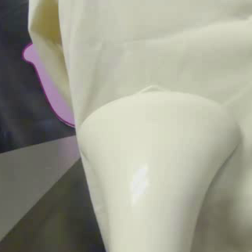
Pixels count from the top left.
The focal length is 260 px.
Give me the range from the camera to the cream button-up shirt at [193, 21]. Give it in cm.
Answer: about 17.1 cm
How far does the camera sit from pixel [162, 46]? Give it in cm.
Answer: about 17.7 cm
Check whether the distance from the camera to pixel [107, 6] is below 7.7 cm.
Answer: no
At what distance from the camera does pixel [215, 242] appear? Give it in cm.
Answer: about 16.8 cm
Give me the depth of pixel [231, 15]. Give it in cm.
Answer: about 16.5 cm
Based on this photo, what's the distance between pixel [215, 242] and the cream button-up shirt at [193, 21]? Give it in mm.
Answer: about 193 mm
